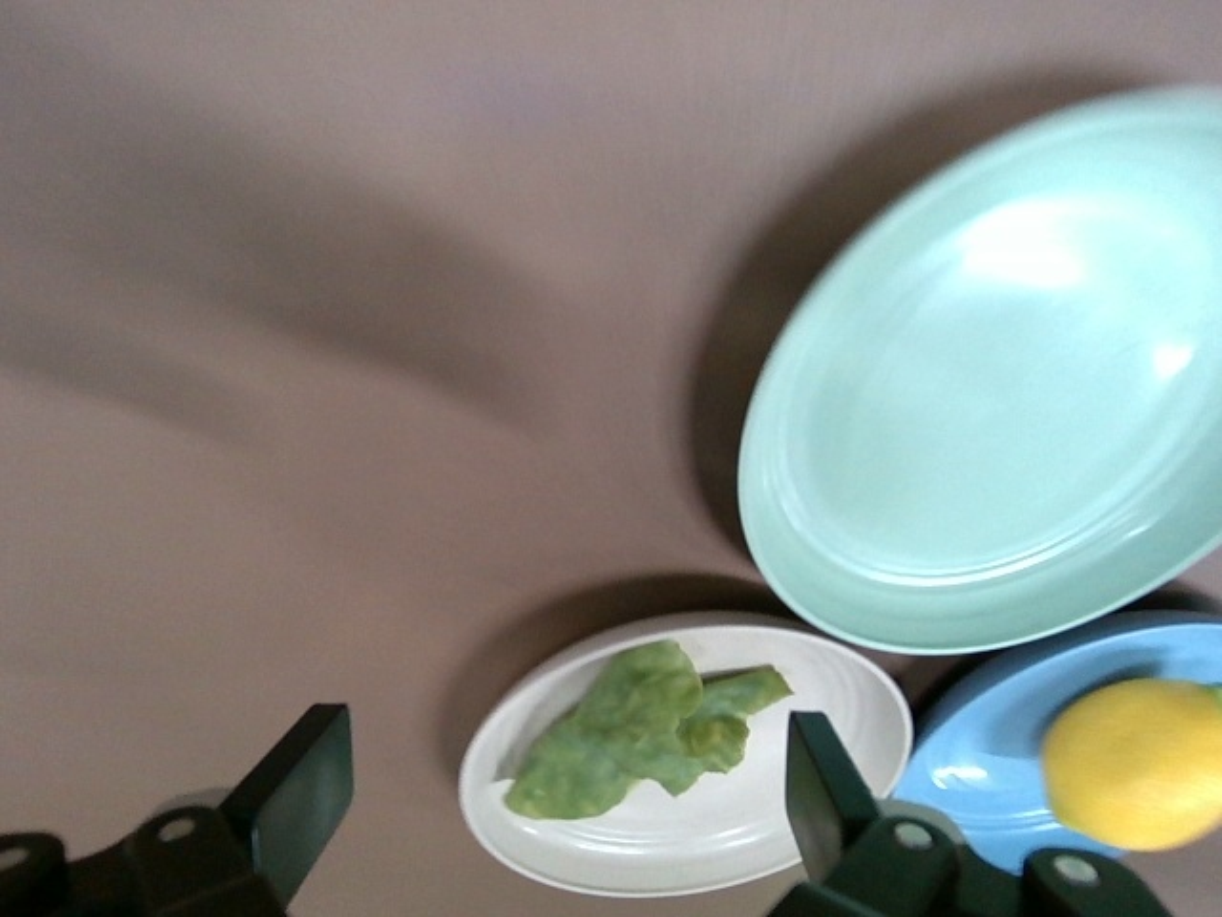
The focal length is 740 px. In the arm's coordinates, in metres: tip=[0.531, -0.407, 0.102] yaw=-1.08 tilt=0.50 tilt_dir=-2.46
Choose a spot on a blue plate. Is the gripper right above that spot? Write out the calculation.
Blue plate: at (982, 463)
Going straight down, the gripper lands at: (553, 479)
Error right in the picture ≈ 0.149 m
Error up in the picture ≈ 0.001 m
Picture right, in the arm's axes = (cos(yaw), sin(yaw)) = (cos(-1.08), sin(-1.08)) = (0.471, -0.882)
Picture up, in the arm's axes = (-sin(yaw), cos(yaw)) = (0.882, 0.471)
Move = error right × picture right + error up × picture up = 0.149 × (0.471, -0.882) + 0.001 × (0.882, 0.471) = (0.071, -0.131) m
Target = tip + move = (0.531, -0.407) + (0.071, -0.131) = (0.602, -0.538) m
Distance to move = √(0.071² + (-0.131)²) = 0.149 m
Lined up (within 0.02 m)? 0.149 ≥ 0.02, so no
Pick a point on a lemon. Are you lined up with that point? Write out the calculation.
Lemon: at (1131, 759)
Going straight down, the gripper lands at: (553, 479)
Error right in the picture ≈ 0.226 m
Error up in the picture ≈ -0.124 m
Picture right, in the arm's axes = (cos(yaw), sin(yaw)) = (cos(-1.08), sin(-1.08)) = (0.471, -0.882)
Picture up, in the arm's axes = (-sin(yaw), cos(yaw)) = (0.882, 0.471)
Move = error right × picture right + error up × picture up = 0.226 × (0.471, -0.882) + (-0.124) × (0.882, 0.471) = (-0.003, -0.258) m
Target = tip + move = (0.531, -0.407) + (-0.003, -0.258) = (0.528, -0.665) m
Distance to move = √((-0.003)² + (-0.258)²) = 0.258 m
Lined up (within 0.02 m)? 0.258 ≥ 0.02, so no
